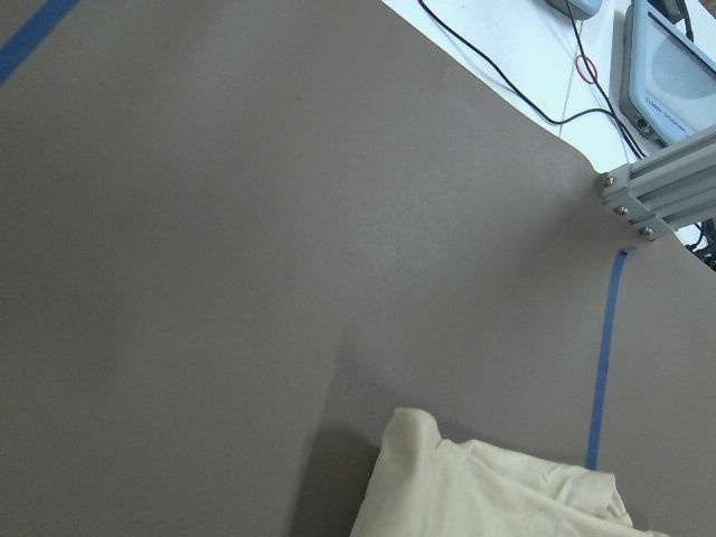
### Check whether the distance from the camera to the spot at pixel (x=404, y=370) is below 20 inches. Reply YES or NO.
YES.

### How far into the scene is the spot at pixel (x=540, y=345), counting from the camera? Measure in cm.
34.8 centimeters.

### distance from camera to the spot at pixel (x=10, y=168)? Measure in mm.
221 millimeters.

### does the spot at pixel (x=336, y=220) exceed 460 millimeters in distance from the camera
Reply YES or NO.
NO.

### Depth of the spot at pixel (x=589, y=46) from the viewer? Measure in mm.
695 millimeters.

